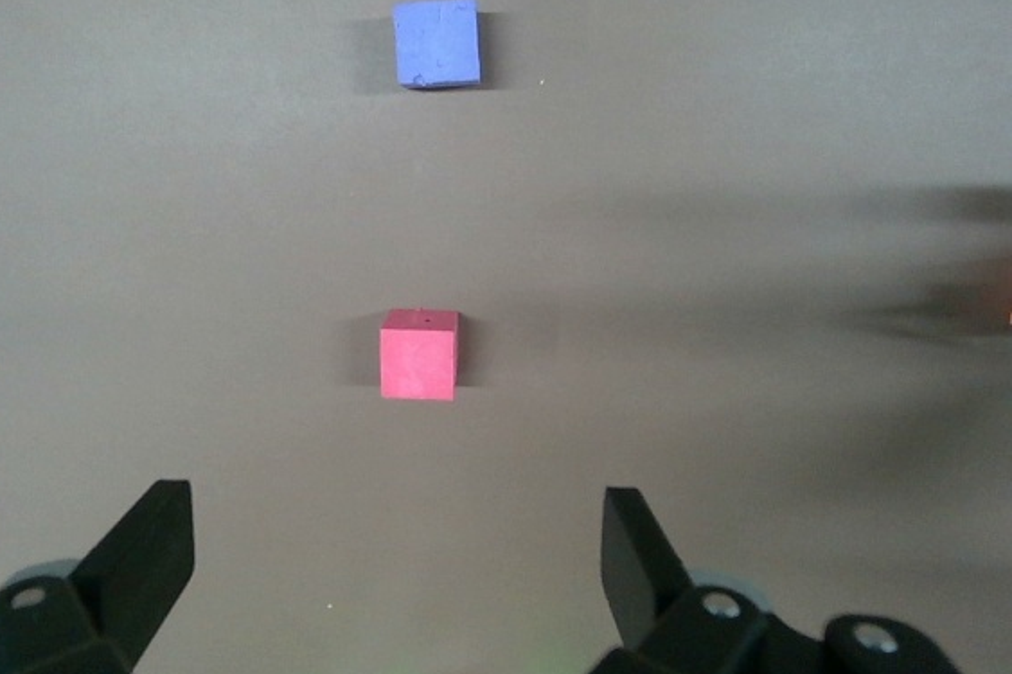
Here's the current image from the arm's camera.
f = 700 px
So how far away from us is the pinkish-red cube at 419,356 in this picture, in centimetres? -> Approximately 56.1 cm.
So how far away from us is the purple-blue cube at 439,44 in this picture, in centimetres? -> Approximately 50.9 cm.
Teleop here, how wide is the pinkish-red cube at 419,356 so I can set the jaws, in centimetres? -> 6.4 cm or so.
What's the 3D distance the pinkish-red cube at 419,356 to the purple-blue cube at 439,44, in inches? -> Estimated: 9.5 in.
